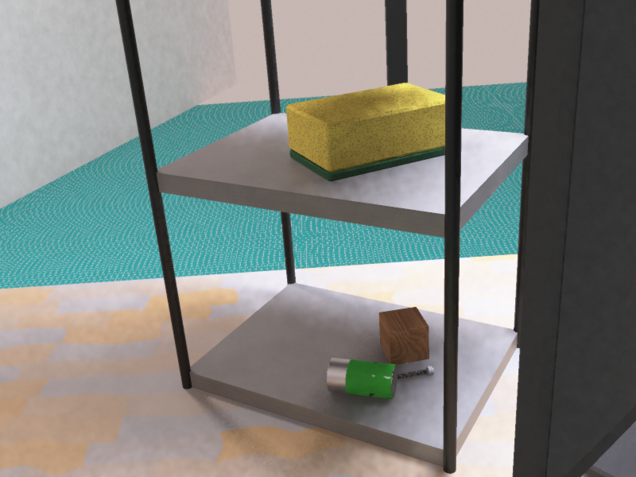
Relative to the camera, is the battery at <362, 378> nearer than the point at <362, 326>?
yes
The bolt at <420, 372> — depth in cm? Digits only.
57.4
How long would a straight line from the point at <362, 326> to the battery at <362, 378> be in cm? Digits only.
10.9
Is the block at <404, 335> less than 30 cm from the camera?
no
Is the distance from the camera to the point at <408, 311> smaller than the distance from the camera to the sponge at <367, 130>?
no
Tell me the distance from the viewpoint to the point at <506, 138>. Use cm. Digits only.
54.9
